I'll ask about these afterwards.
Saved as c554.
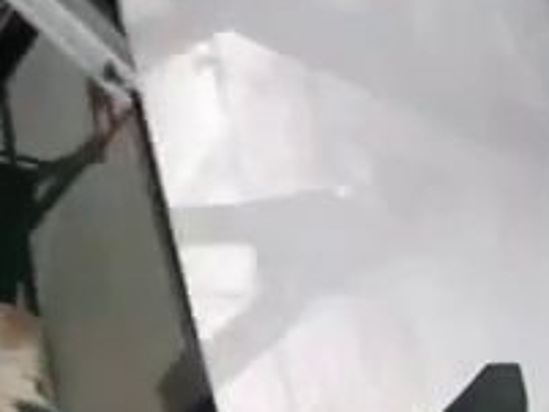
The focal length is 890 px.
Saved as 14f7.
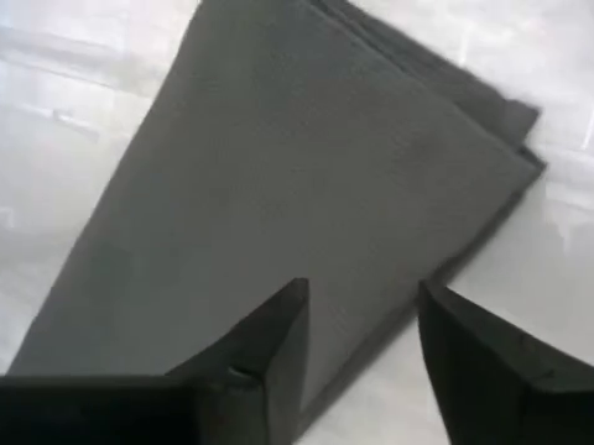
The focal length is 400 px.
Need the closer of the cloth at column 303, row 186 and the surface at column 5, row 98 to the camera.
cloth at column 303, row 186
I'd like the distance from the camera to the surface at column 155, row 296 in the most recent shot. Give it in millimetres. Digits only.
246
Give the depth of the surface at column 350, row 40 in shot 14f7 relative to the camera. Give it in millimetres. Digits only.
176
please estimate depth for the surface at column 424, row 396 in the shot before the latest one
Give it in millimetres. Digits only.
277
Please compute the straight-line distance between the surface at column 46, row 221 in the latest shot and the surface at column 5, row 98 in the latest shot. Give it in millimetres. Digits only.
99
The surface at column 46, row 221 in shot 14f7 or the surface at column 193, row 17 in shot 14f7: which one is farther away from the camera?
surface at column 46, row 221 in shot 14f7
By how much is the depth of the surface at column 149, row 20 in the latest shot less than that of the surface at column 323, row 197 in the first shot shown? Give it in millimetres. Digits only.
95
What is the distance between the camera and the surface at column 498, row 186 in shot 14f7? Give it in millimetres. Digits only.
155
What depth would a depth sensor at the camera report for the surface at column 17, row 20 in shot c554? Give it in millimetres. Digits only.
546
